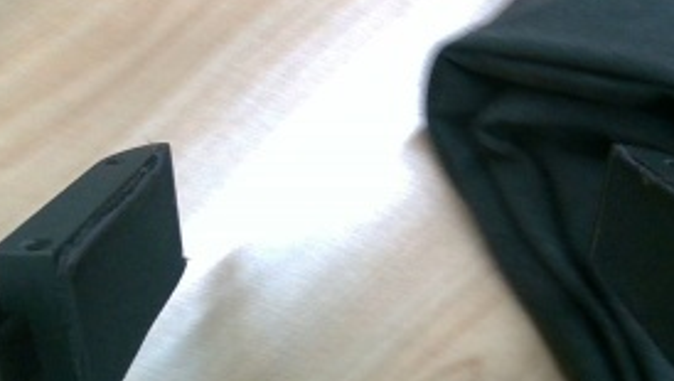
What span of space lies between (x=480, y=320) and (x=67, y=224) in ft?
0.305

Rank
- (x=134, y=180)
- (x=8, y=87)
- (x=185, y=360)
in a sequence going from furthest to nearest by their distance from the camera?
(x=8, y=87)
(x=185, y=360)
(x=134, y=180)

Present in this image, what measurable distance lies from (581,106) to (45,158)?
12.7cm

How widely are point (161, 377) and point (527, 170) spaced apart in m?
0.094

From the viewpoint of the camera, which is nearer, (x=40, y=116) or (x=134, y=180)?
(x=134, y=180)

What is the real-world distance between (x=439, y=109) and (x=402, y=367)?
0.207 ft

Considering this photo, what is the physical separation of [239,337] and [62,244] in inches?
2.47

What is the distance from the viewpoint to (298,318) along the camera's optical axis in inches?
4.96

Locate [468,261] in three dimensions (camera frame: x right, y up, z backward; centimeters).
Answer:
(3.3, -1.8, -13.2)

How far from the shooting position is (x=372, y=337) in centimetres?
12.5

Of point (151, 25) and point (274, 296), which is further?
point (151, 25)

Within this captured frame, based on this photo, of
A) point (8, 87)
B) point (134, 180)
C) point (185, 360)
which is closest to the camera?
point (134, 180)

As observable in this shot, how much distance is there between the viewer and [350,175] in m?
0.138

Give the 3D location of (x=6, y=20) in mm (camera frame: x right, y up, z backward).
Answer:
(-92, 47, -150)

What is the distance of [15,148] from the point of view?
0.138 metres

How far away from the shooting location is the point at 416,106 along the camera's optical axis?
0.477 feet

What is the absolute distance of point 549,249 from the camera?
118 mm

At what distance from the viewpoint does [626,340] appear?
111 mm

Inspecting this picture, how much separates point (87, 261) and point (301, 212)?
0.067 meters

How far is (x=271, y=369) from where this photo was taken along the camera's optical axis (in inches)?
4.81

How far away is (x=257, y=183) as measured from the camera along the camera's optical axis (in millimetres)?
137

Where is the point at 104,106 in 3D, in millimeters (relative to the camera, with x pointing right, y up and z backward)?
(-61, 22, -142)

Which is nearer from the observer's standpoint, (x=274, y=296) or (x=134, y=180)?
(x=134, y=180)
